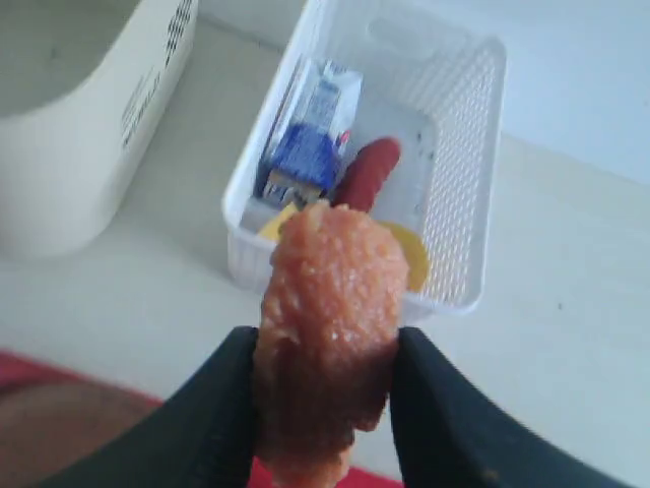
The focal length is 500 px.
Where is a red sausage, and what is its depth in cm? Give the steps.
Position in the image: (364, 178)
Edges: (350, 163), (383, 182)
Size in the image = √((383 - 350)² + (182 - 163)²) = 38 px
True size ≈ 2.7 cm
Distance = focal length · true size / size in the image = 500 · 2.7 / 38 = 35.5 cm
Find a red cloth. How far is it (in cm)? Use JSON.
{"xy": [18, 371], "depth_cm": 27.4}
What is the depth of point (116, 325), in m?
0.303
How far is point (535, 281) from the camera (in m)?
0.390
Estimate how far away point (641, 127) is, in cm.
41.1
